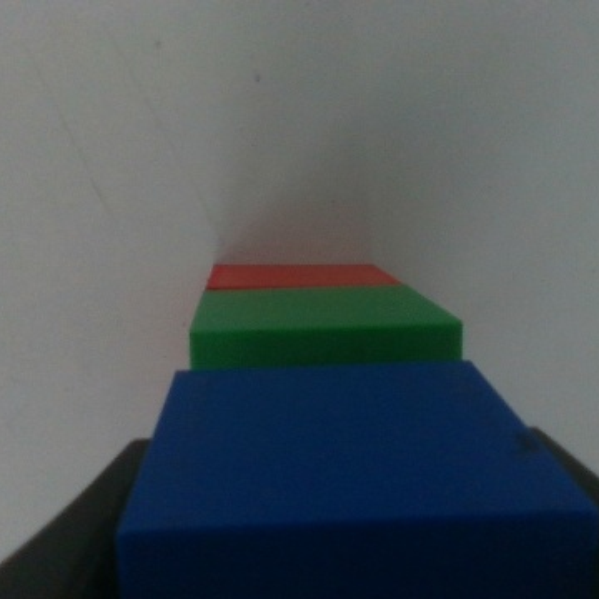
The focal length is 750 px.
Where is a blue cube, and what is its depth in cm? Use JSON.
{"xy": [353, 483], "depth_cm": 10.0}
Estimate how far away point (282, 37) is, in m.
0.223
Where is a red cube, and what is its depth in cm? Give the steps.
Location: (298, 277)
Edges: (210, 277), (393, 277)
Span in pixels = 393 − 210 = 183 px
Actual span ≈ 5.3 cm
Depth = focal length × actual span / span in pixels = 750 × 5.3 / 183 = 21.7 cm
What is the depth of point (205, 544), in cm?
8.9
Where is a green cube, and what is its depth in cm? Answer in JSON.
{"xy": [326, 325], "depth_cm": 15.9}
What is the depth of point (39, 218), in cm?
22.5
